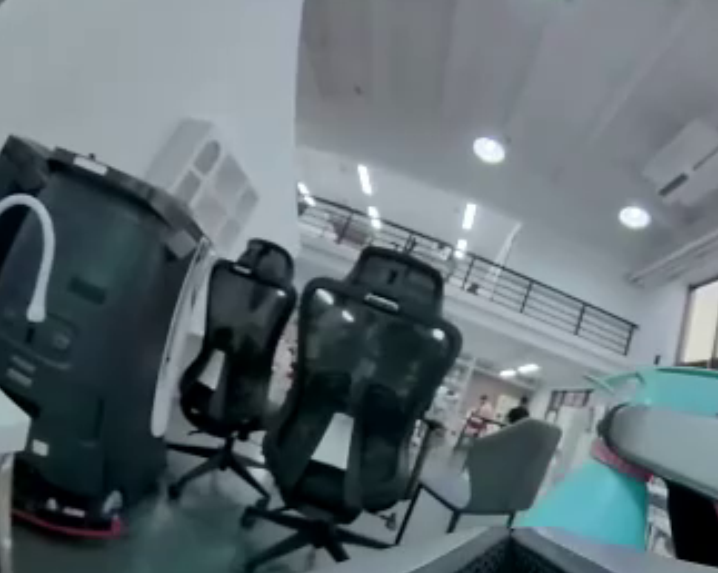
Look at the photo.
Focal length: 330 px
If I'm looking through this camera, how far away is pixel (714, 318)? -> 3.3 m
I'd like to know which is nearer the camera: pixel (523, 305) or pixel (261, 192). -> pixel (261, 192)
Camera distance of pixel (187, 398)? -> 1.4 m
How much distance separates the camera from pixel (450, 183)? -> 6.8 m
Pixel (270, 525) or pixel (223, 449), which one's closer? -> pixel (270, 525)
